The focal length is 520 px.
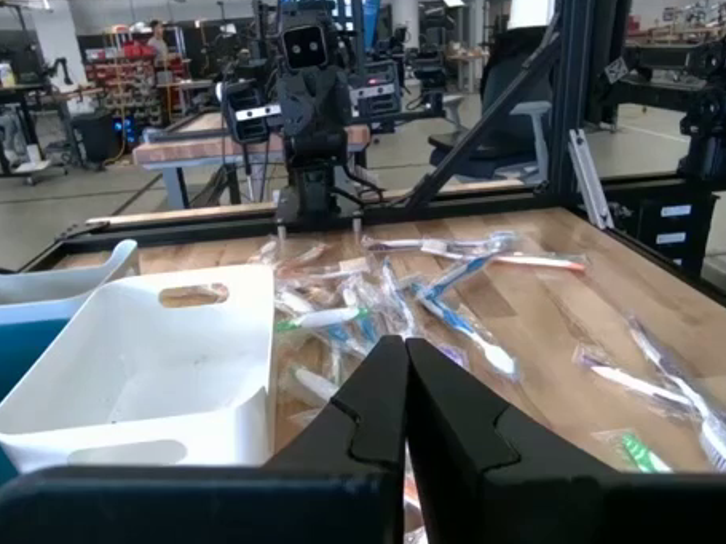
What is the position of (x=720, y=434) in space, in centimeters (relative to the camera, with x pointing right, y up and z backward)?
(20.7, -9.4, -29.7)

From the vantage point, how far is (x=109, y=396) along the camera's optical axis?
38.3 cm

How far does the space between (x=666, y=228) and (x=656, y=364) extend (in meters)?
0.48

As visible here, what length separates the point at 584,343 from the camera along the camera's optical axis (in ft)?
1.39

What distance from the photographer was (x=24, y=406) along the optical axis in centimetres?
28.3

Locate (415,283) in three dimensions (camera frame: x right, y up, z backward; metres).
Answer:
(0.054, -0.012, -0.539)

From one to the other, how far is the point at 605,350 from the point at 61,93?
16.809 feet

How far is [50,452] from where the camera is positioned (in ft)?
0.80

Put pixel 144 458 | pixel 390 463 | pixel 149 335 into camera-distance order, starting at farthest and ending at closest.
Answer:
pixel 149 335 → pixel 144 458 → pixel 390 463

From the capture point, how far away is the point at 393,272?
548 millimetres

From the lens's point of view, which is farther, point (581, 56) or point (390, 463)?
point (581, 56)

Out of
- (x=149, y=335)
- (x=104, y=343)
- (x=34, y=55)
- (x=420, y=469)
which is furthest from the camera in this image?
(x=34, y=55)

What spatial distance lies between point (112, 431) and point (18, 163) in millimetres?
5314

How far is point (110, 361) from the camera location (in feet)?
1.29

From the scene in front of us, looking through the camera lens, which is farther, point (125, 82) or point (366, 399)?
point (125, 82)

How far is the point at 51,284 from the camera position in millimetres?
507

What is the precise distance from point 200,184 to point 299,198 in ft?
5.23

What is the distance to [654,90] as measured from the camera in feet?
2.42

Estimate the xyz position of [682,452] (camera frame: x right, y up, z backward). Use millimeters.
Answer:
(188, -106, -302)

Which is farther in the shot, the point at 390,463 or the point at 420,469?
the point at 420,469

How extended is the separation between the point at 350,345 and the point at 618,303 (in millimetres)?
261

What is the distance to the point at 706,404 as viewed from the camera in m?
0.32

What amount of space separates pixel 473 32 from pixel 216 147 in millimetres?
3518
